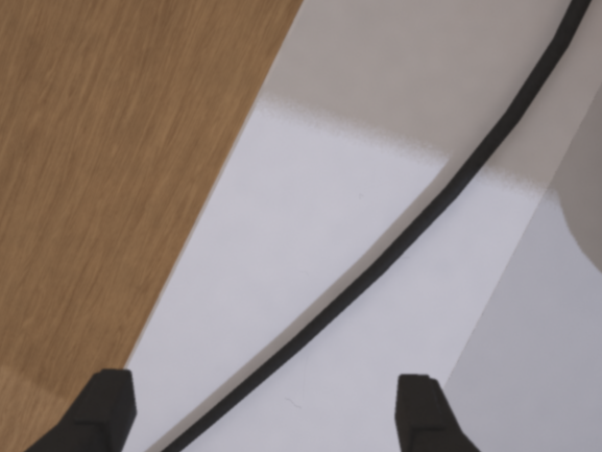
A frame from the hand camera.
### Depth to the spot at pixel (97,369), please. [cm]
117.3 cm

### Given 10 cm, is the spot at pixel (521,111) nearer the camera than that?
no

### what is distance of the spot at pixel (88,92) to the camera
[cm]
102.6 cm

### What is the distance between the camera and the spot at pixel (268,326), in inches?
10.9 in

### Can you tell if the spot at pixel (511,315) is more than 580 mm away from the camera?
no

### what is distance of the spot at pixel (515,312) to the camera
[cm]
25.6 cm

